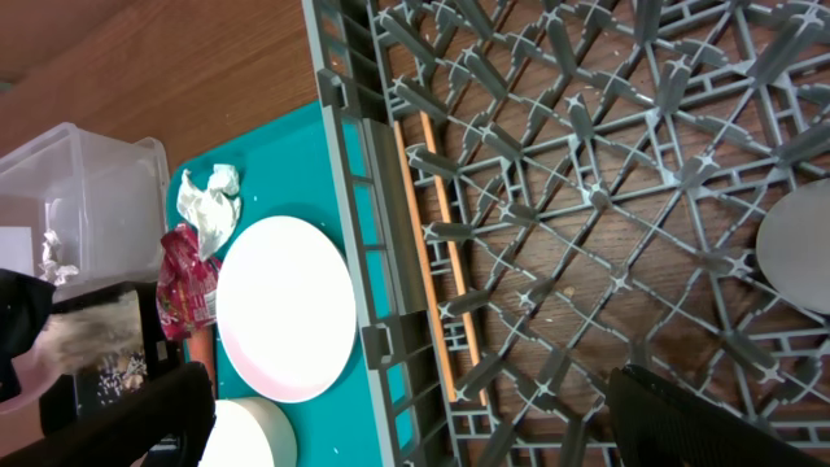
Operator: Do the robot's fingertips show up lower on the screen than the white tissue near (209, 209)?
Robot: Yes.
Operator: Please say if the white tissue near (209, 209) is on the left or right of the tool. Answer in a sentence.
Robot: With the gripper as reference, the white tissue near (209, 209) sits to the left.
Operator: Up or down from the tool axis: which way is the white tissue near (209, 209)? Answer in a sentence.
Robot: In the gripper's frame, the vertical direction toward the white tissue near (209, 209) is down.
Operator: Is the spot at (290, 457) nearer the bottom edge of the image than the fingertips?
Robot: Yes.
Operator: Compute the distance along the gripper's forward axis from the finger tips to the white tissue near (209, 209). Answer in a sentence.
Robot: For the fingertips to be even with the white tissue near (209, 209), the arm must advance 357 mm.
